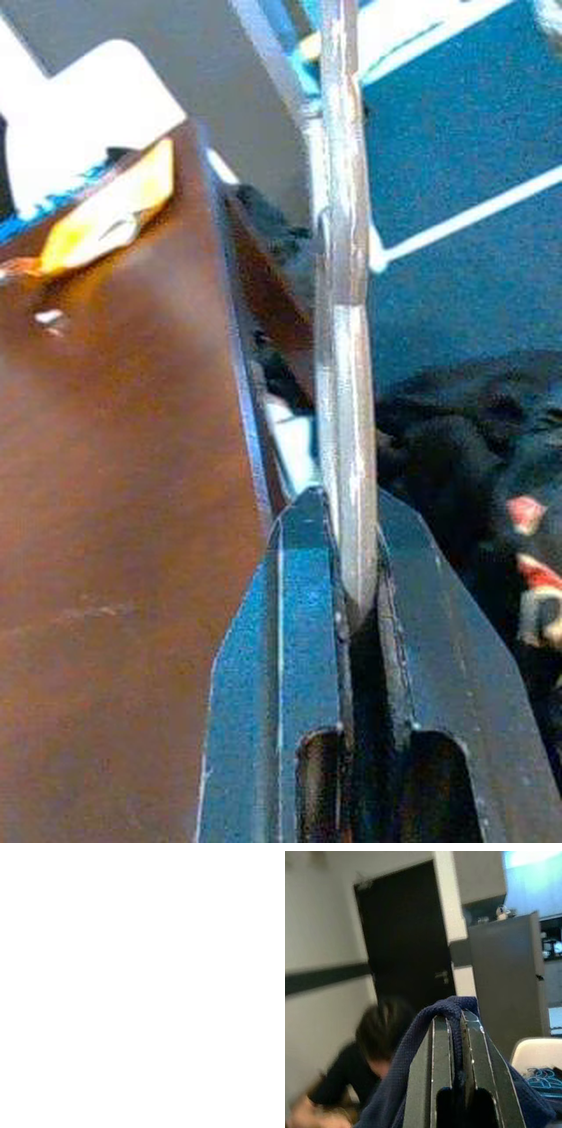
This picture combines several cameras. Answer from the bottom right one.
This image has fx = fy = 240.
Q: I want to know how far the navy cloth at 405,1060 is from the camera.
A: Somewhere near 10.5 centimetres.
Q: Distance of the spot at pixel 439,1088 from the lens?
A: Somewhere near 6.5 centimetres.
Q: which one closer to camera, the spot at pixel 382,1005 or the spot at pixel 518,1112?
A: The spot at pixel 518,1112 is in front.
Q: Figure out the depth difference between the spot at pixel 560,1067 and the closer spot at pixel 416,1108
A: Close to 82.9 centimetres.
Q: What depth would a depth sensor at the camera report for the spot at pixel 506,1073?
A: Depth: 7.0 centimetres.
